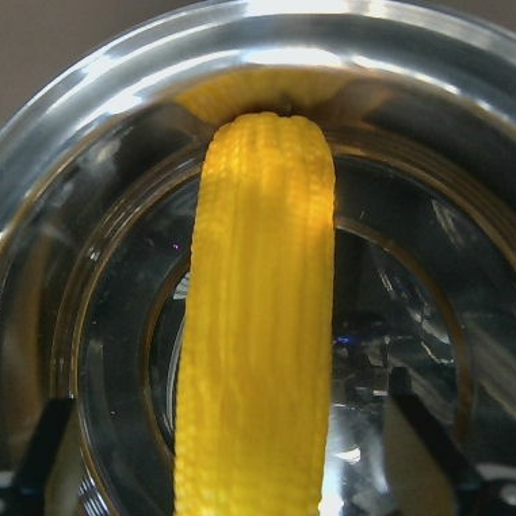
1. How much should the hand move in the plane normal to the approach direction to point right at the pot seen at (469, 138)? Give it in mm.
Move 79 mm to the right and 71 mm up.
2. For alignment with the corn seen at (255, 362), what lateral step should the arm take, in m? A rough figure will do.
0.01 m to the right, roughly.
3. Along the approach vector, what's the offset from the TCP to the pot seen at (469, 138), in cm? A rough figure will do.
That'd be 4 cm.
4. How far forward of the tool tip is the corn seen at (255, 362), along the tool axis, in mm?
27 mm more.
